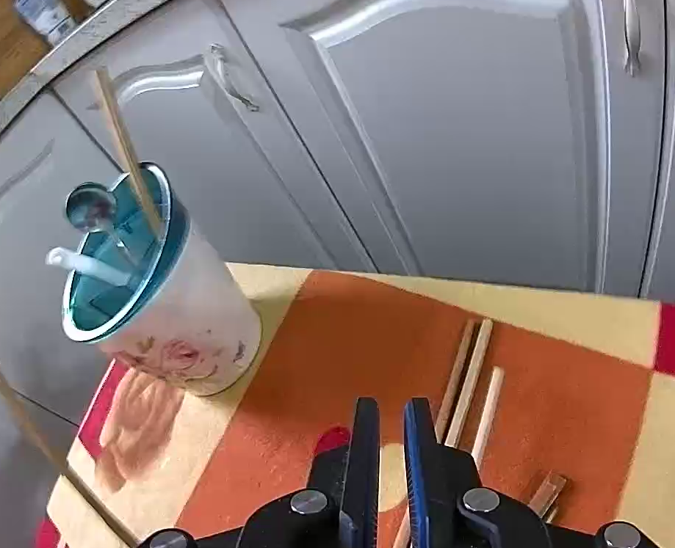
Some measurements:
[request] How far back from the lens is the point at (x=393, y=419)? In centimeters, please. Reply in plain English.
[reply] In camera coordinates, the point at (x=393, y=419) has a depth of 26.2 centimeters.
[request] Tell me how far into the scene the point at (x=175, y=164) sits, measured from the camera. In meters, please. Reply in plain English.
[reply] The point at (x=175, y=164) is at a depth of 0.740 meters.
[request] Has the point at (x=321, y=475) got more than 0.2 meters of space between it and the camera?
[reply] no
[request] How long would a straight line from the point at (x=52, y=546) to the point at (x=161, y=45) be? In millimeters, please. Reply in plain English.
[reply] The distance of the point at (x=52, y=546) from the point at (x=161, y=45) is about 588 millimeters.
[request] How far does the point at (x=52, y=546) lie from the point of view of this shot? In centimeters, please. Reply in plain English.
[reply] The depth of the point at (x=52, y=546) is 30.8 centimeters.
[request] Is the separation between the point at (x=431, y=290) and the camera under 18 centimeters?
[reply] no
